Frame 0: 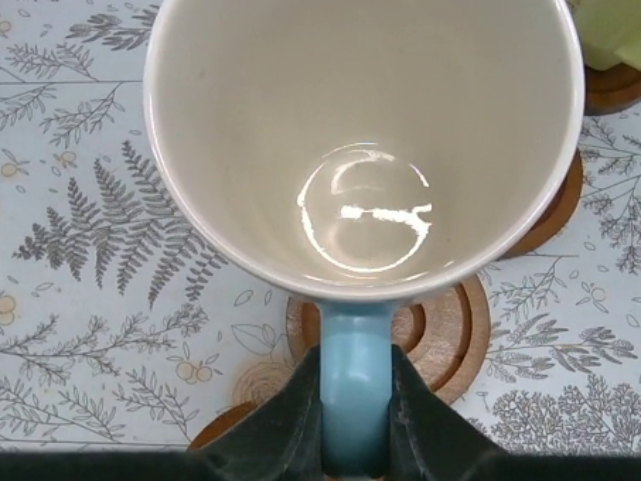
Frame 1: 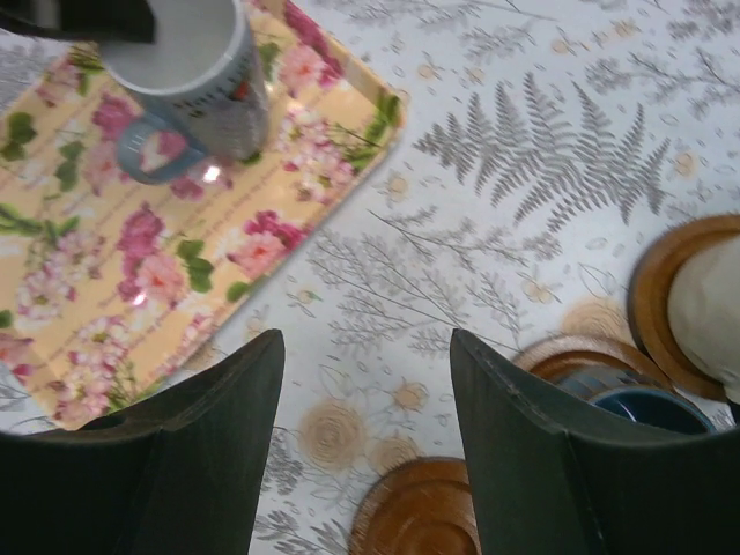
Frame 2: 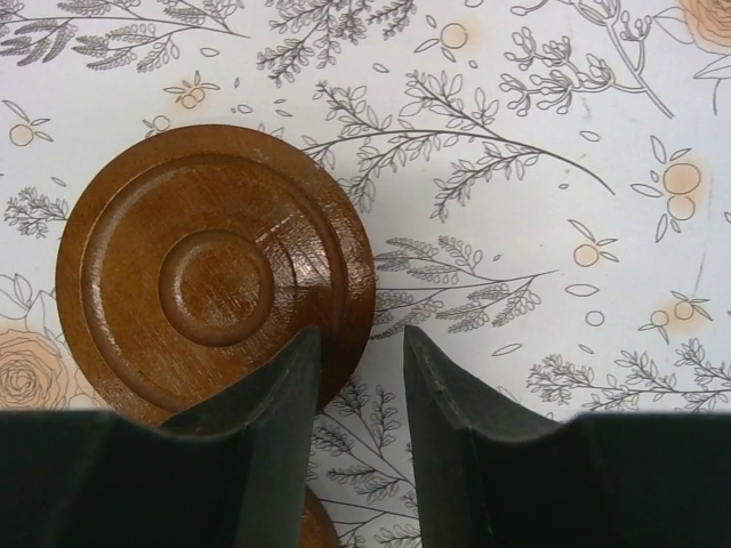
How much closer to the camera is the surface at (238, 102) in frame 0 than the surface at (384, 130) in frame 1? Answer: 16.2 cm.
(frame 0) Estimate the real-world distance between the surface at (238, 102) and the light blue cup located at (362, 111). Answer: 3.9 cm.
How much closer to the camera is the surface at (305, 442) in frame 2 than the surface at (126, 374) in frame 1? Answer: 17.5 cm.
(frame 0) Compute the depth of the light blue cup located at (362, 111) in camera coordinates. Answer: 15.6 cm.
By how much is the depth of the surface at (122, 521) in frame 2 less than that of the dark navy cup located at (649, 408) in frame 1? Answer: 18.7 cm.
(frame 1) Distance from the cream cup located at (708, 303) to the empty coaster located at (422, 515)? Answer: 18.9 cm.
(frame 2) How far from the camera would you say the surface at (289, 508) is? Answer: 9.4 cm.
